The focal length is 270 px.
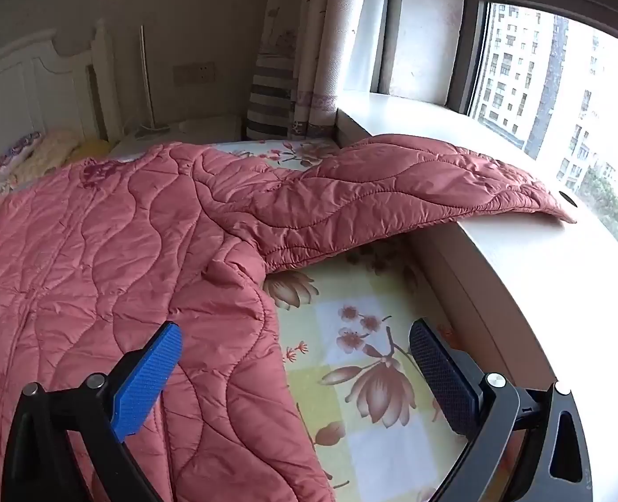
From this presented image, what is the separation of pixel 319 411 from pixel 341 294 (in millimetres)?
101

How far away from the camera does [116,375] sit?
2.47 inches

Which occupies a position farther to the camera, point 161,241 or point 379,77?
point 379,77

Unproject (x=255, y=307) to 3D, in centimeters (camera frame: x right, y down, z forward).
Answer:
(-3.7, 3.9, 18.4)

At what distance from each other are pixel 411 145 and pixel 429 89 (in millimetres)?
598

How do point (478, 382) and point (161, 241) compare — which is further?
point (161, 241)

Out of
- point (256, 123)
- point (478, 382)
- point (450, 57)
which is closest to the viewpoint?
point (478, 382)

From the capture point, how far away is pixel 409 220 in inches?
7.81

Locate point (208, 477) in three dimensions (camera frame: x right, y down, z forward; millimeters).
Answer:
(-54, 128, 107)

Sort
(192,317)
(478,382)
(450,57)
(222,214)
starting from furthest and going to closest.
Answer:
(450,57), (222,214), (192,317), (478,382)

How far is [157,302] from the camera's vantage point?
20.0 cm

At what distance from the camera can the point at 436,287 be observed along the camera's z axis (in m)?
0.23

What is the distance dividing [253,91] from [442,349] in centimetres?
91.9

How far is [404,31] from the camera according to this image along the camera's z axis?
0.52m

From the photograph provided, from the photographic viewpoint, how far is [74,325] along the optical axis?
0.579ft

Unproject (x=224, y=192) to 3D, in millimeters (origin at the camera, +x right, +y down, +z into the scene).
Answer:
(-102, -71, 315)

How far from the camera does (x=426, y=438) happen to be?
135 mm

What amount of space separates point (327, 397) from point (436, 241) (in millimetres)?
163

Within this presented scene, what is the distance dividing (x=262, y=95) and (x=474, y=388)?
2.969ft

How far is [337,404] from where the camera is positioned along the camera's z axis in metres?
0.16

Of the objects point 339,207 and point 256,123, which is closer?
point 339,207

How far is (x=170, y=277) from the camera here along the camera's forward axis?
0.22 m

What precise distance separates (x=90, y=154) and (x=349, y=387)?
142.0cm
